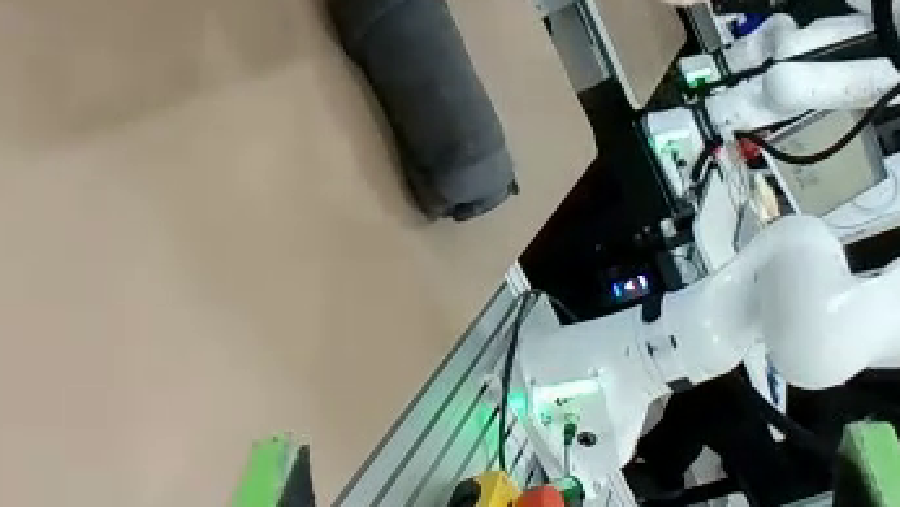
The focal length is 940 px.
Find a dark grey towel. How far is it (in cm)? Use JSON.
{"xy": [394, 22], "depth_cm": 65.6}
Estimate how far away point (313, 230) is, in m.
0.56
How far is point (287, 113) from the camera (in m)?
0.58
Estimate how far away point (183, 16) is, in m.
0.51
